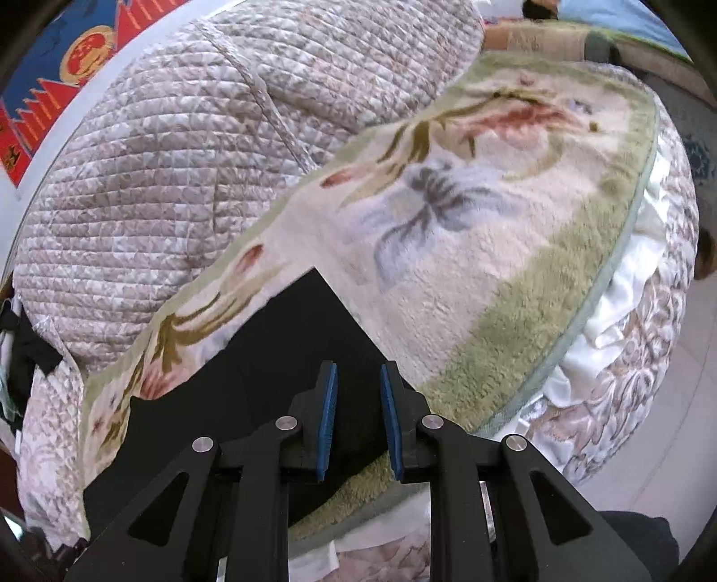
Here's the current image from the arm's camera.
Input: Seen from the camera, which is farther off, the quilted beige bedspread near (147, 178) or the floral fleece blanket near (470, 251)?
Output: the quilted beige bedspread
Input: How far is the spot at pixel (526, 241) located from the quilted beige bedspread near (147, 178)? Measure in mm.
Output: 578 mm
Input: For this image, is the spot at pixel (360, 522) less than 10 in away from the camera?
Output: yes
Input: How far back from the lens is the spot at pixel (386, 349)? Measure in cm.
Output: 19.9 cm
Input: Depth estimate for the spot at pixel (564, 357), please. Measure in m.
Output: 0.132 m
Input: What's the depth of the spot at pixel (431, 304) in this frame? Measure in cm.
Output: 19.3 cm
